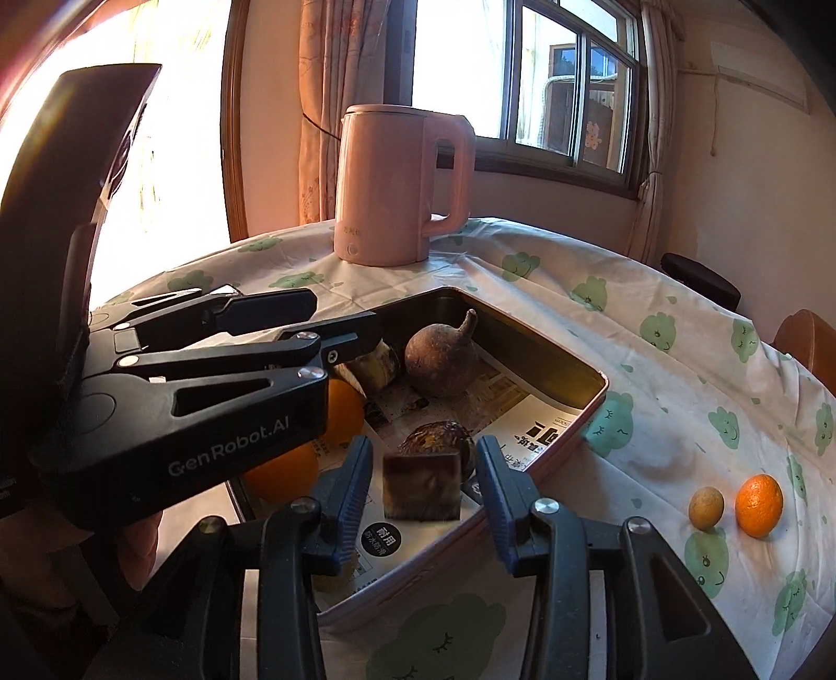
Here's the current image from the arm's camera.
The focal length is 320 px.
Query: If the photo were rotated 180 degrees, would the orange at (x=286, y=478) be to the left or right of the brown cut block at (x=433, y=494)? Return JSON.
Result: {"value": "right"}
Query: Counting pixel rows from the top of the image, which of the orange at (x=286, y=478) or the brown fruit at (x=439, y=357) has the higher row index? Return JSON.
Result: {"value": "the orange"}
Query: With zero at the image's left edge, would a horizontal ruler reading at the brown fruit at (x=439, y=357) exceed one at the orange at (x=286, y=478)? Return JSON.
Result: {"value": "yes"}
